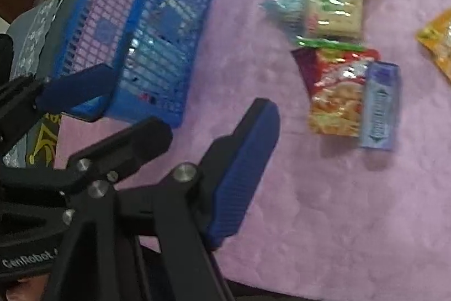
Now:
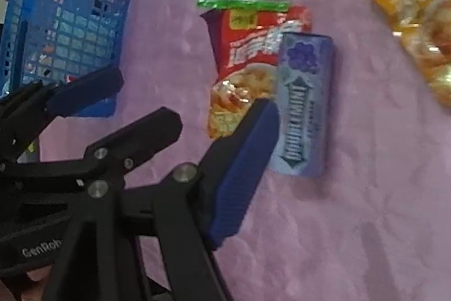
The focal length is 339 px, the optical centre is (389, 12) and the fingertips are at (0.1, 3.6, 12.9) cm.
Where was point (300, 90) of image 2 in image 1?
[382, 95]
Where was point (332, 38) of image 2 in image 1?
[399, 66]
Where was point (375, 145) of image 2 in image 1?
[425, 131]
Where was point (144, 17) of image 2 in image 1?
[222, 51]
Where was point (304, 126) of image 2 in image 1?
[384, 117]
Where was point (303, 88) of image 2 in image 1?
[384, 94]
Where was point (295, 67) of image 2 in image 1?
[378, 82]
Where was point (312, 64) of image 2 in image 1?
[389, 81]
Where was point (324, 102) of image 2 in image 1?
[394, 104]
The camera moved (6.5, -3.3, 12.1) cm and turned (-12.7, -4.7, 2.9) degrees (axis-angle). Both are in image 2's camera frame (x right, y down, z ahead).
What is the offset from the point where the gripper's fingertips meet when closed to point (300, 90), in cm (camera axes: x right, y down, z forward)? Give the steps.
In image 1: (382, 95)
Lens distortion: small
Without the rotation = (382, 95) rotated by (12.7, 4.7, -2.9) degrees = (412, 18)
Disparity in x = 412 − 300 = 112 px
Pixels from centre = 412 − 389 = 23 px
Depth = (focal length × move right − pixels from centre × move ahead) / disparity = (339 × 6.5 − 23 × 12.1) / 112 = (2203.5 − 278.3) / 112 = 1925.2 / 112 = 17.2 cm
Right of the camera ≈ -4.7 cm
Down from the camera ≈ 4.1 cm
Offset = (right, down, depth) − fingertips = (-4.7, 4.1, 17.2) − (0.1, 3.6, 12.9) = (-4.8, 0.5, 4.3) cm
Would the fingertips close on that exact spot? no
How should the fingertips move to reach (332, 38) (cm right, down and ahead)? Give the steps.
In image 1: (399, 66)
Lens distortion: small
Without the rotation = (399, 66) rotated by (12.7, 4.7, -2.9) degrees = (428, -11)
Disparity in x = 428 − 332 = 96 px
Pixels from centre = 428 − 389 = 39 px
Depth = (focal length × move right − pixels from centre × move ahead) / disparity = (339 × 6.5 − 39 × 12.1) / 96 = (2203.5 − 471.9) / 96 = 1731.6 / 96 = 18.0 cm
Right of the camera = (x − centre x) × depth / focal length = (332 − 389) × 18.0 / 339 = -3.0 cm
Down from the camera = (y − centre y) × depth / focal length = (38 − 12) × 18.0 / 339 = 1.4 cm
Offset = (right, down, depth) − fingertips = (-3.0, 1.4, 18.0) − (0.1, 3.6, 12.9) = (-3.1, -2.2, 5.1) cm
Would the fingertips close on that exact spot? no
